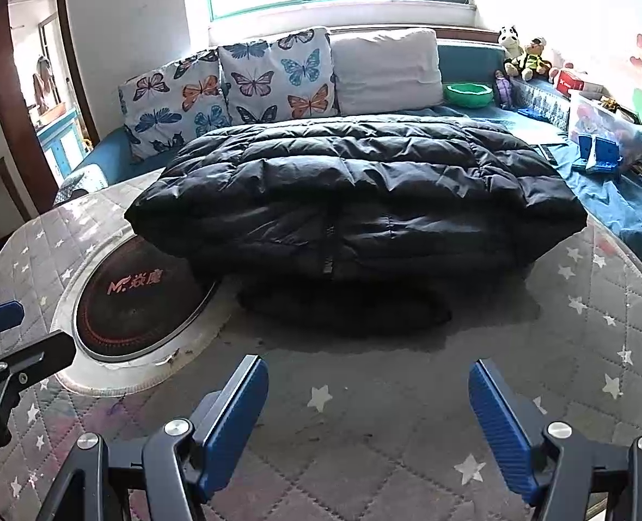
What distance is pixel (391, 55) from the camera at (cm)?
159.6 centimetres
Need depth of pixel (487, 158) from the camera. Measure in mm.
303 millimetres
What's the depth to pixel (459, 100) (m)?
1.637 metres
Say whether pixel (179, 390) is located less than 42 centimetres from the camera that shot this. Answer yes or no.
yes
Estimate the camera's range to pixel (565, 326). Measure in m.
0.249 metres
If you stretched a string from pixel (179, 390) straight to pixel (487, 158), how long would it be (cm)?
37.6 centimetres
